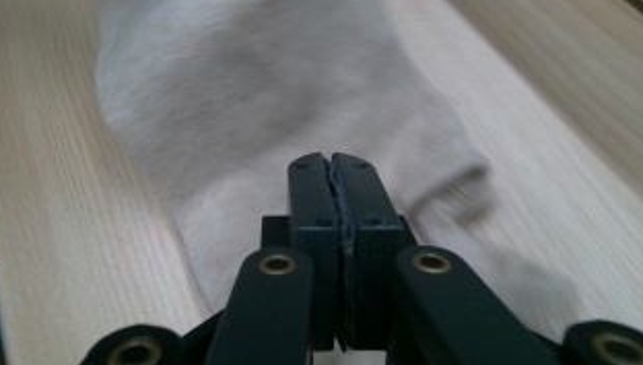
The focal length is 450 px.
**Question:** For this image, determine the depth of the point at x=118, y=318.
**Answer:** Roughly 12.7 cm.

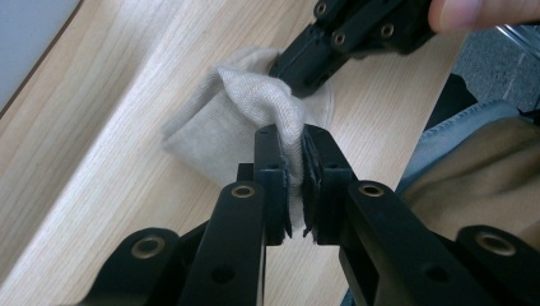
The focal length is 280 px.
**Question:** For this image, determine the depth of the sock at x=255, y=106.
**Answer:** Roughly 8.8 cm.

